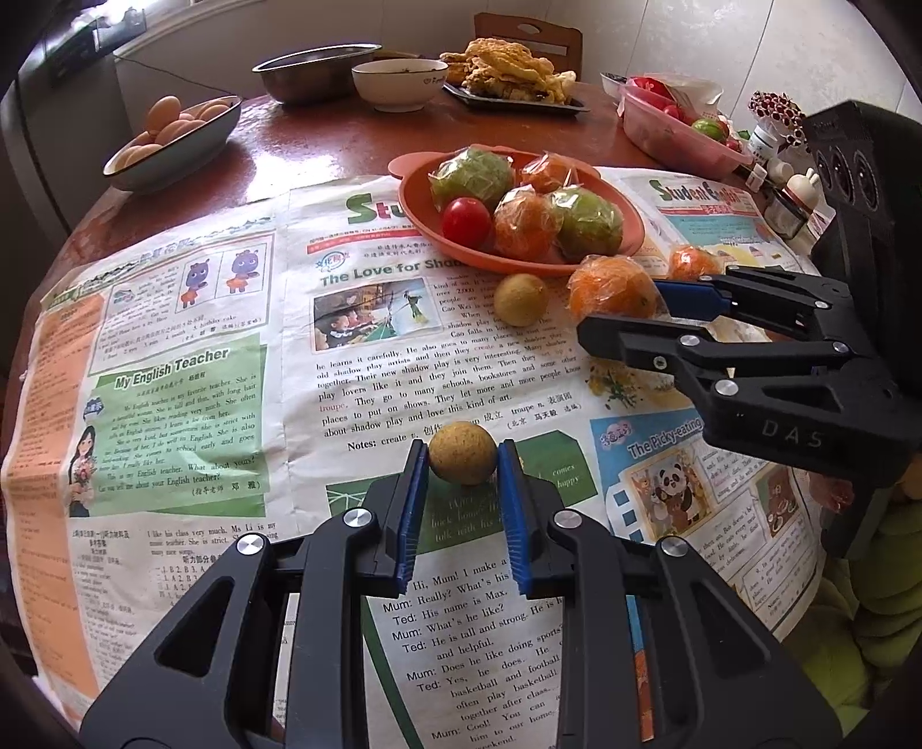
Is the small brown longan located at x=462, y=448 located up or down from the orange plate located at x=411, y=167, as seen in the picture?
Down.
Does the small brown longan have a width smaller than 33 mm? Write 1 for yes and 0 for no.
1
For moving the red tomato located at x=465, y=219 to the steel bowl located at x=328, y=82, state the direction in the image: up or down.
Up.
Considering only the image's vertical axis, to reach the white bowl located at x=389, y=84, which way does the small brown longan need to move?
Up.
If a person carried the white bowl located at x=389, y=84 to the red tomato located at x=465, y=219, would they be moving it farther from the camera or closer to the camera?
Closer.
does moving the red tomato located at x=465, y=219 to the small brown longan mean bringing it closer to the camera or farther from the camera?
Closer.
